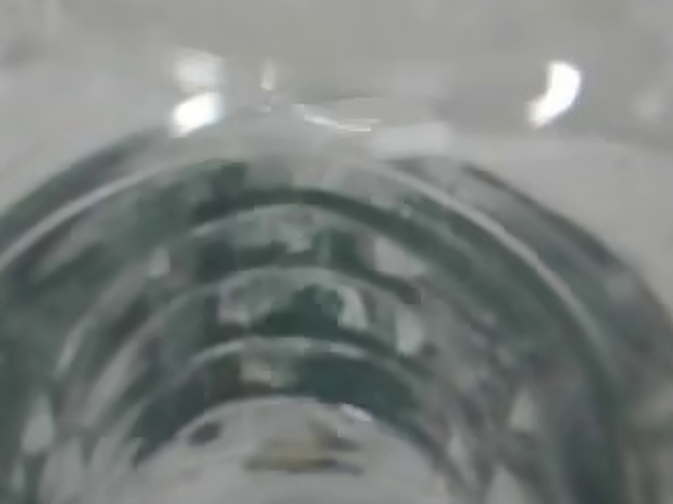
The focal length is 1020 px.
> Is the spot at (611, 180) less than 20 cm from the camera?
no
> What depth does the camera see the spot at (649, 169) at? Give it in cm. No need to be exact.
48 cm
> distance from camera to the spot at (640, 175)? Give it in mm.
478 mm
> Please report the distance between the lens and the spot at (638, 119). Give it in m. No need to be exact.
0.49 m
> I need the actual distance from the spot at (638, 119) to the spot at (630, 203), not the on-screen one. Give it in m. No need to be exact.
0.06 m
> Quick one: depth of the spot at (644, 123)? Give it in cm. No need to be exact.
49 cm
